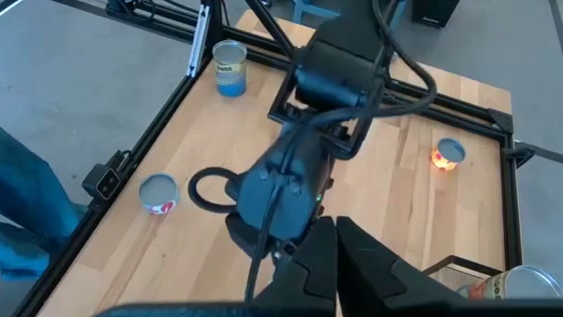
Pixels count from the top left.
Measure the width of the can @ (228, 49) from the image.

5.8 centimeters

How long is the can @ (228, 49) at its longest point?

11.5 centimeters

